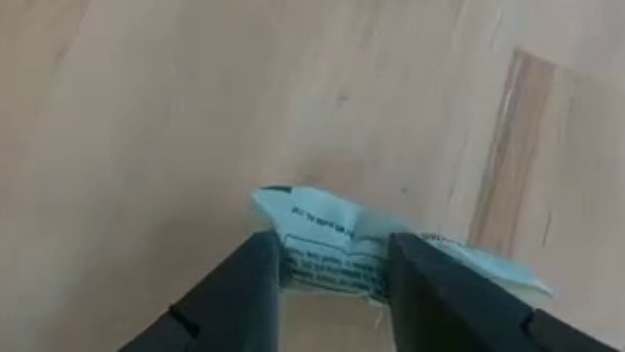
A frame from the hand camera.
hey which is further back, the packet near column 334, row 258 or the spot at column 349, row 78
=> The spot at column 349, row 78
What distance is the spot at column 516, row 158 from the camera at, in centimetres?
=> Approx. 13.3 centimetres
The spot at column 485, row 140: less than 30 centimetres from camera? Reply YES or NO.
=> YES
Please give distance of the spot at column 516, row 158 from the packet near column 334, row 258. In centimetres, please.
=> Approx. 5.1 centimetres
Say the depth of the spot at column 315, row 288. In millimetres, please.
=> Approx. 107 millimetres
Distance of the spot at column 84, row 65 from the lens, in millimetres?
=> Approx. 114 millimetres
